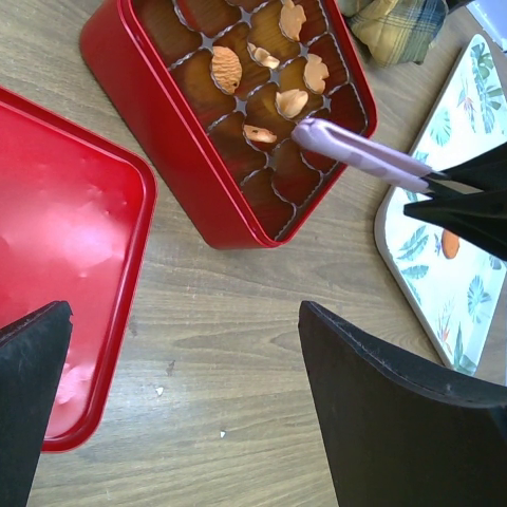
### Which side, right or left, should the arm veer to avoid clipping the red lid?
right

### If a tag for the gripper must sit beside it facing the red lid, should it go on the gripper's left or right side?
left

### If air were blown at the red box located at <134, 41> from the photo's middle outward, which way would the red box located at <134, 41> be pushed, right or left?
left

### If the red box located at <134, 41> gets towed away from the middle of the image, which side goes last, right or left?
right

